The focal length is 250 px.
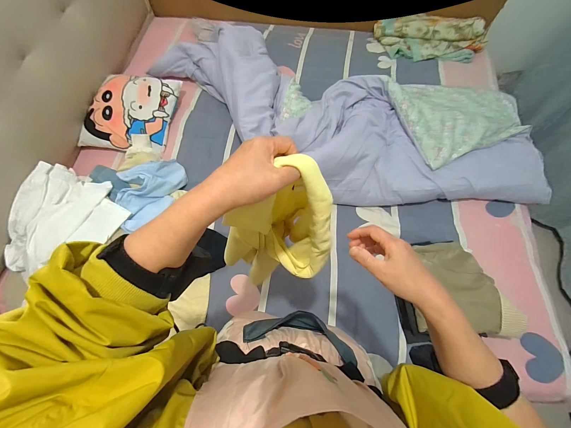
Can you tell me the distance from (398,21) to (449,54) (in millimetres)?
310

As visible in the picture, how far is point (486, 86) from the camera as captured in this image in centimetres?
118.7

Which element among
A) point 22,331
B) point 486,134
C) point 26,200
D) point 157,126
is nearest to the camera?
point 22,331

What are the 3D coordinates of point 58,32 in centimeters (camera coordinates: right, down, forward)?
(-91.3, -73.2, 100.9)

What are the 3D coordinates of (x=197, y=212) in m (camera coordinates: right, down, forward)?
(-0.085, -0.002, 0.240)

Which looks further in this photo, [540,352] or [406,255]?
[540,352]

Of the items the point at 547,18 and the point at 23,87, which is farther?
the point at 547,18

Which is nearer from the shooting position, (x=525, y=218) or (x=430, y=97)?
(x=525, y=218)

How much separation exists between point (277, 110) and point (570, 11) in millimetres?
1515

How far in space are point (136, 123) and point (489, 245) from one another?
150.1 cm

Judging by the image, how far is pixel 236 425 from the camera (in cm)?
20.6

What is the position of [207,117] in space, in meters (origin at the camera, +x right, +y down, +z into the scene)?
(-0.370, -0.459, 1.197)

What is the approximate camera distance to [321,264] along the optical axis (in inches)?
16.26

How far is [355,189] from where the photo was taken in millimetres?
949

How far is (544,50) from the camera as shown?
1.325m

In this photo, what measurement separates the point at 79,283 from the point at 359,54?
5.084ft

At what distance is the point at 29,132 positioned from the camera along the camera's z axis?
3.046ft

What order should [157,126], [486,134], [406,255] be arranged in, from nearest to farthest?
[406,255], [486,134], [157,126]

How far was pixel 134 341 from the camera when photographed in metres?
0.231

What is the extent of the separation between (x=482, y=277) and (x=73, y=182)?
1439mm

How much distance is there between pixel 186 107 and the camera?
4.002 ft

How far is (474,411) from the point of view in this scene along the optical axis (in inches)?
9.03

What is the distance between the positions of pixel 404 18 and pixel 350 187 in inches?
40.94
